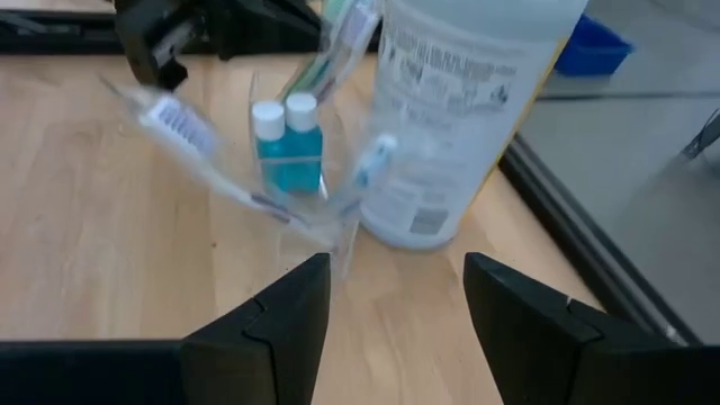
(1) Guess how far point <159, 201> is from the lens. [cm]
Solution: Estimated at 30.5 cm.
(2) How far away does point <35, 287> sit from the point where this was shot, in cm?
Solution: Point <35, 287> sits about 24.3 cm away.
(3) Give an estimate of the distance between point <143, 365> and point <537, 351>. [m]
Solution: roughly 0.066 m
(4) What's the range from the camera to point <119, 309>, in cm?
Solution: Somewhere near 24.2 cm.
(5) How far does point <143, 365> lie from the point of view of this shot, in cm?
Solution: Roughly 3.5 cm from the viewpoint.
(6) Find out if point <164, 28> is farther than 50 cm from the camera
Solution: nope
